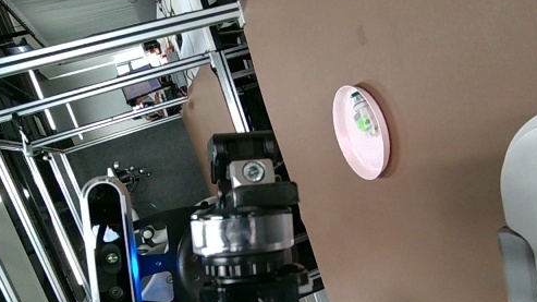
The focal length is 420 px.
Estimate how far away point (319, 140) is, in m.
1.054
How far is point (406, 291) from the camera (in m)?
0.893
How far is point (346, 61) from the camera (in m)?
0.792
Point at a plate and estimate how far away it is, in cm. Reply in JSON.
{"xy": [366, 149], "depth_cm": 80.9}
